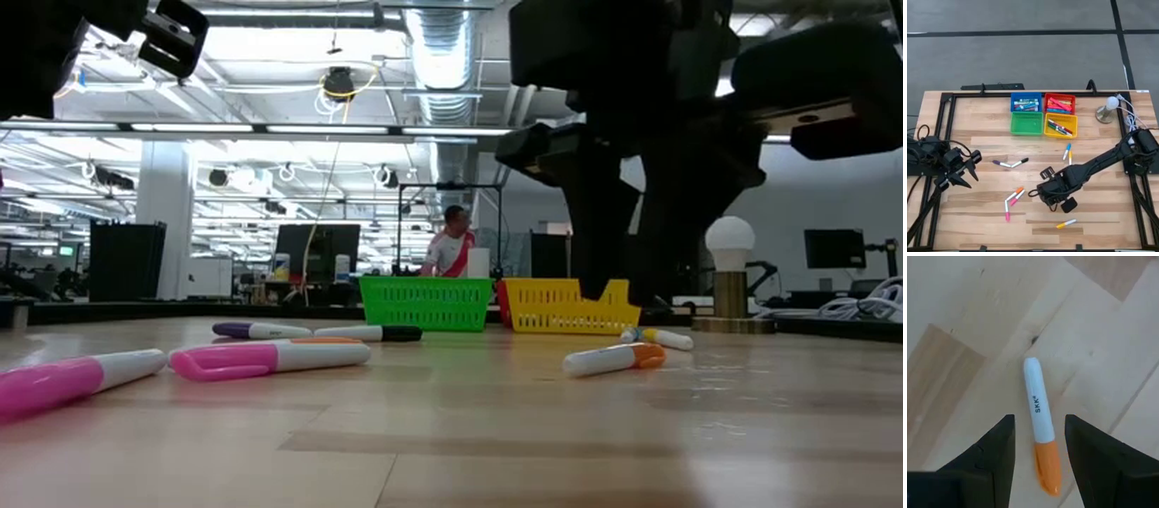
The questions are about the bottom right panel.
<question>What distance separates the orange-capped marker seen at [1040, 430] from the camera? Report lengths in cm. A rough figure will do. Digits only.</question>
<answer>14</answer>
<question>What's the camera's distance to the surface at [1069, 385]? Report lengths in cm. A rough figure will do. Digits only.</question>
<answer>14</answer>
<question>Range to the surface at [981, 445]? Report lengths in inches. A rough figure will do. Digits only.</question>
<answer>3</answer>
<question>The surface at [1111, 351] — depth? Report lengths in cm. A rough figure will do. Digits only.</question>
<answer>15</answer>
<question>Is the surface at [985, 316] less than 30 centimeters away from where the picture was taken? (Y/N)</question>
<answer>Y.</answer>
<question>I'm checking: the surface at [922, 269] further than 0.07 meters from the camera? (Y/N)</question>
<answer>Y.</answer>
